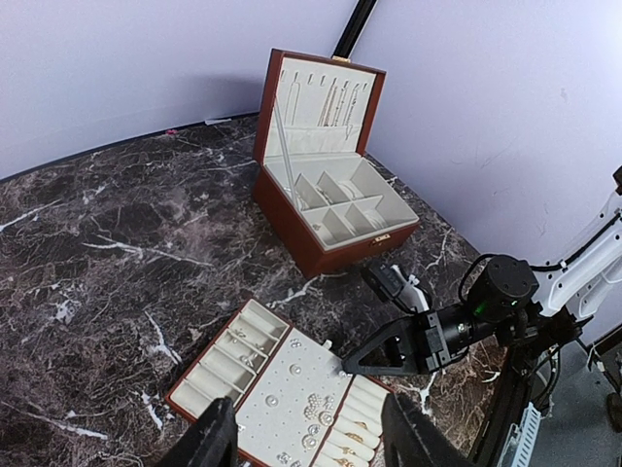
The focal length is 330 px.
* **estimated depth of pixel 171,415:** 273 mm
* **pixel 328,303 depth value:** 440 mm
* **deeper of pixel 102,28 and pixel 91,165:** pixel 91,165
